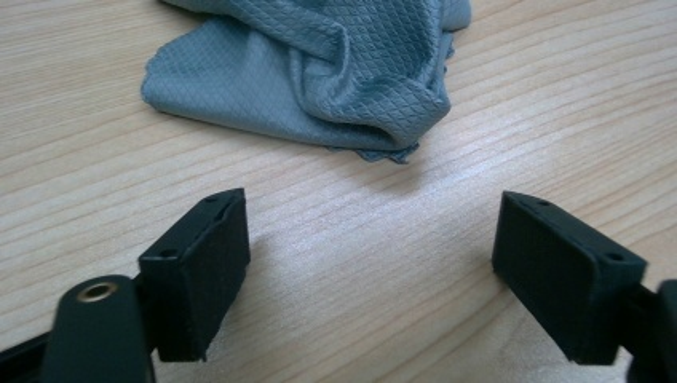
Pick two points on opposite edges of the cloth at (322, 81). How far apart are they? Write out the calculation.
Actual span ≈ 10.5 cm
Edge pixels: (142, 81), (443, 81)
Span in pixels = 443 - 142 = 301 px
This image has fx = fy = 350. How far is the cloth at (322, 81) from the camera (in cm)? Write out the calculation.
Depth = focal length · actual span / span in pixels = 350 · 10.5 / 301 = 12.2 cm
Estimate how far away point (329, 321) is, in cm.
9.5
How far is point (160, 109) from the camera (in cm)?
12.6
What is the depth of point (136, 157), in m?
0.121
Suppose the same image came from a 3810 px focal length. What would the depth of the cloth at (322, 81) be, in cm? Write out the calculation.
Depth = focal length · actual span / span in pixels = 3810 · 10.5 / 301 = 132.9 cm
